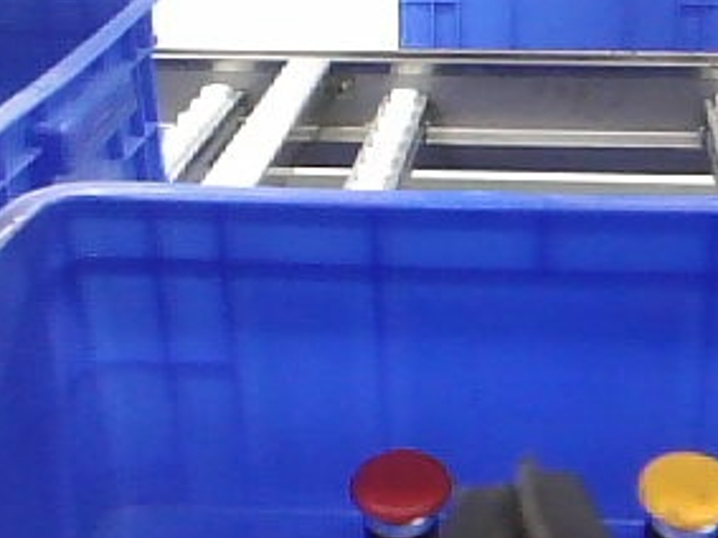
Query: If you sort the red button at 404,488 and the yellow button at 691,491 by negative x ascending, which is at index 0, the red button at 404,488 or the yellow button at 691,491?
Result: the yellow button
Query: Suppose the yellow button at 691,491 gets packed so it sits right over the red button at 404,488. In the photo, does the yellow button at 691,491 move right or left?
Result: left
